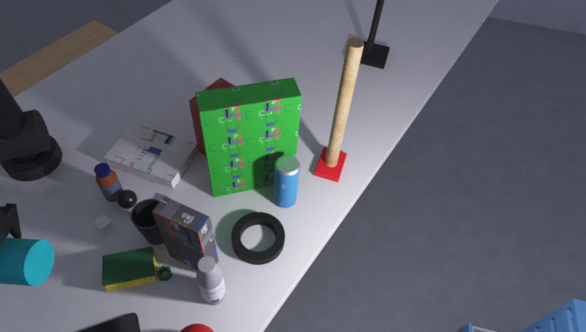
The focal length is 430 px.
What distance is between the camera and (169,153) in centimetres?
100.0

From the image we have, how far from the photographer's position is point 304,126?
112.2 centimetres

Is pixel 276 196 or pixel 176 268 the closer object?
pixel 176 268

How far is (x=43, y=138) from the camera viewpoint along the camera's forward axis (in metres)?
0.939

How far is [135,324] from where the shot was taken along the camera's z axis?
787 millimetres

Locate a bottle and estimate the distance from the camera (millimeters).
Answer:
[108, 182], 897 millimeters

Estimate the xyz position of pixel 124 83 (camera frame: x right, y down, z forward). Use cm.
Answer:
(-46.9, -22.9, 118.2)

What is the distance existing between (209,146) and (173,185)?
7.84 inches

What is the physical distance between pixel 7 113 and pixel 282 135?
1.801 ft

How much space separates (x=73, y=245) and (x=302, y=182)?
1.673 ft

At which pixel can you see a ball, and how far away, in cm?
(126, 199), 91.4 cm

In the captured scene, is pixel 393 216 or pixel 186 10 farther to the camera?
pixel 393 216

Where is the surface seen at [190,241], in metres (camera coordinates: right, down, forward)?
(-0.184, 0.136, 0.763)

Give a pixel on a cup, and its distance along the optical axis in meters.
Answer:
(146,220), 0.890 meters

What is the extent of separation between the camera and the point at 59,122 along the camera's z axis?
3.556 ft

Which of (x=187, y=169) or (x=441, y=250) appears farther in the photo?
(x=441, y=250)

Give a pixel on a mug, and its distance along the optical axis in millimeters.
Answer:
[25, 261], 675 millimeters

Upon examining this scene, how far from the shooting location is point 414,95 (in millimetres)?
1217

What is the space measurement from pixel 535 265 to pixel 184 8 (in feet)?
5.586

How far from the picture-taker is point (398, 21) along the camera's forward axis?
4.704ft

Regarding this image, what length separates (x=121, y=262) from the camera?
829 mm
